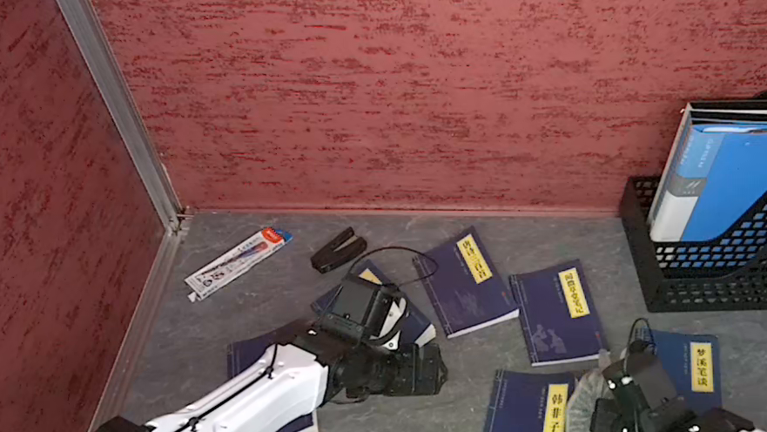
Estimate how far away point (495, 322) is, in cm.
107.1
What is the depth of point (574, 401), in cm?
92.9
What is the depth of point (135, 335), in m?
1.112
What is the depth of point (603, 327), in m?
1.071
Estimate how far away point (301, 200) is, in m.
1.246
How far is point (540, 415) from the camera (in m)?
0.951
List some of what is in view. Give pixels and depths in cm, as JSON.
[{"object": "blue folder", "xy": [712, 175], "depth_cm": 95.8}, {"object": "black mesh file holder", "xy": [739, 254], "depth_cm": 109.9}, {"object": "white red pen package", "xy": [261, 243], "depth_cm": 116.7}, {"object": "dark folders behind blue", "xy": [703, 111], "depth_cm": 95.4}, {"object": "black stapler", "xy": [350, 244], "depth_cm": 115.9}, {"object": "blue book Tang poems", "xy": [469, 295], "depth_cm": 109.9}]
